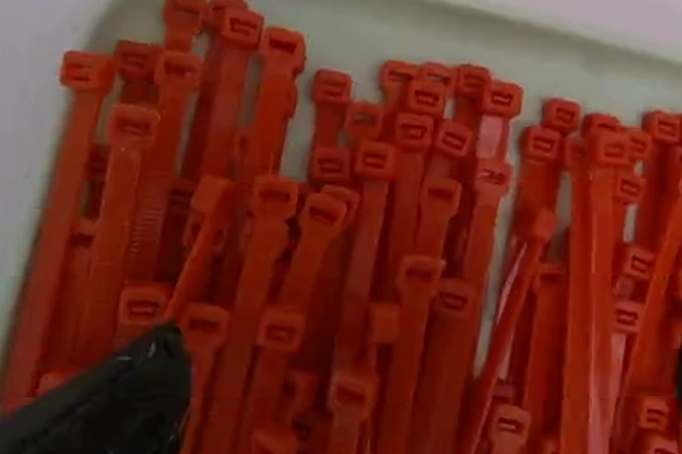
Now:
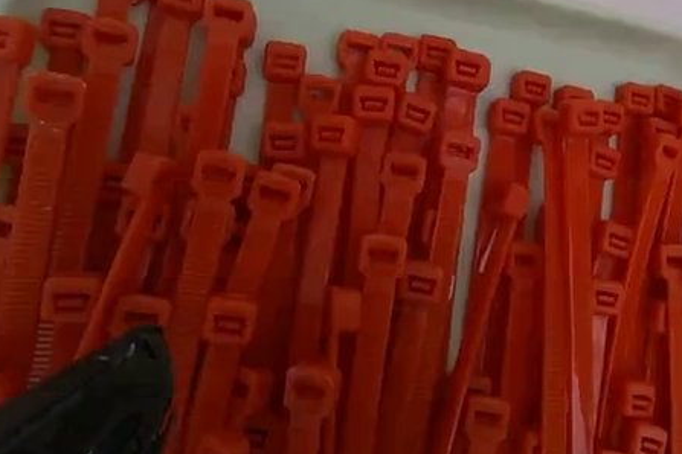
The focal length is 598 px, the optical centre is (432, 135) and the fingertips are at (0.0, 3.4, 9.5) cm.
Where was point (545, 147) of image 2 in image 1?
[573, 173]
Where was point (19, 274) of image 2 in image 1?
[99, 283]
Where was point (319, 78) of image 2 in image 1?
[364, 104]
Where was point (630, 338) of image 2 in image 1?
[648, 356]
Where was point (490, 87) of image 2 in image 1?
[523, 114]
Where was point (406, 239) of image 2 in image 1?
[441, 259]
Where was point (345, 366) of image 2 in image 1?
[383, 374]
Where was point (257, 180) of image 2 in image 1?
[307, 202]
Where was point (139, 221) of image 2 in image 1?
[204, 237]
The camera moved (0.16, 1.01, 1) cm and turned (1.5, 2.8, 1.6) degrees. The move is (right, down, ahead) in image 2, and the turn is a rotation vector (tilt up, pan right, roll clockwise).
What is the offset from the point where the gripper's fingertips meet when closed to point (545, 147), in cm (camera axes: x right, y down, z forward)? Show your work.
Match in image 1: (573, 173)
Lens distortion: small
Without the rotation = (573, 173) rotated by (-1.5, -2.8, -1.6) degrees = (544, 185)
Shift in y = 185 - 147 = 38 px
Pixels from centre = 185 - 135 = 50 px
Depth = (focal length · move down - pixels from centre · move ahead) / shift = (598 · 1.01 - 50 · 1) / 38 = (603.98 - 50) / 38 = 553.98 / 38 = 14.6 cm
Right of the camera = (x - centre x) · depth / focal length = (545 - 432) · 14.6 / 598 = 2.8 cm
Down from the camera = (y - centre y) · depth / focal length = (147 - 135) · 14.6 / 598 = 0.3 cm
Offset = (right, down, depth) - fingertips = (2.8, 0.3, 14.6) - (0.0, 3.4, 9.5) = (2.8, -3.1, 5.1) cm
Between the fingers? no
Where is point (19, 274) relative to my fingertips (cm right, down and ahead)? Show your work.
Match in image 1: (99, 283)
Lens distortion: small
Without the rotation = (99, 283) rotated by (-1.5, -2.8, -1.6) degrees = (62, 314)
Shift in x = 62 - 19 = 43 px
Pixels from centre = 62 - 432 = -370 px
Depth = (focal length · move right - pixels from centre · move ahead) / shift = (598 · 0.16 - (-370) · 1) / 43 = (95.68 - (-370)) / 43 = 465.68 / 43 = 10.8 cm
Right of the camera ≈ -7.6 cm
Down from the camera ≈ 2.6 cm
Offset = (right, down, depth) - fingertips = (-7.6, 2.6, 10.8) - (0.0, 3.4, 9.5) = (-7.6, -0.8, 1.3) cm
Between the fingers? no
